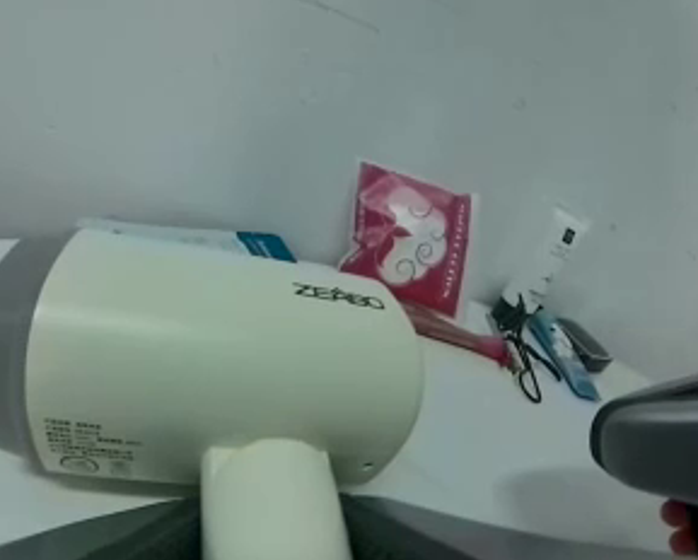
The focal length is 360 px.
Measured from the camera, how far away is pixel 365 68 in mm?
236

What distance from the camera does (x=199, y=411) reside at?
3.02 inches

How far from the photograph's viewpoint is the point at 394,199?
26.7 centimetres

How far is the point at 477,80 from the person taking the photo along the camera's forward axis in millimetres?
261

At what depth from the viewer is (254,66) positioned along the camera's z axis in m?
0.21

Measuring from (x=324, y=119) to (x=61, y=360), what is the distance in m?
0.23

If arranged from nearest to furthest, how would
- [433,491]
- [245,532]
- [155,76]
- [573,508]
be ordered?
[245,532]
[433,491]
[573,508]
[155,76]

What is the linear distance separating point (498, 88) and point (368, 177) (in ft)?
0.41

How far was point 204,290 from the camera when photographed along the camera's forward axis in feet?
0.28

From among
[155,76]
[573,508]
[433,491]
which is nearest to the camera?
[433,491]

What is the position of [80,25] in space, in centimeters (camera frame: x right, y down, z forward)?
(-15.3, -16.6, 16.5)

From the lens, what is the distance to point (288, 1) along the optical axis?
20.2cm

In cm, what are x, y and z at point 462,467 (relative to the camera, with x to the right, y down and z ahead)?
(5.8, 8.8, 16.5)

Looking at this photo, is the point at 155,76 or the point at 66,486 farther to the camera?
the point at 155,76

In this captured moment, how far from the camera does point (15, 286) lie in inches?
2.53

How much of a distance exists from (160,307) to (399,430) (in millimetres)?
72

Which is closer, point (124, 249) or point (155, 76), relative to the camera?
point (124, 249)

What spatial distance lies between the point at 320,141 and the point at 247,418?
0.21 m

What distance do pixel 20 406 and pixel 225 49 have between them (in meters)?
0.23

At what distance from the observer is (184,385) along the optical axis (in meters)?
0.07

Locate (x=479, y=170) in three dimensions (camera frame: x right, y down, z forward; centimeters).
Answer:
(10.6, -8.9, 29.6)

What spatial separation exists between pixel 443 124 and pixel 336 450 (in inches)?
9.86

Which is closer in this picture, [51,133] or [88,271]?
[88,271]
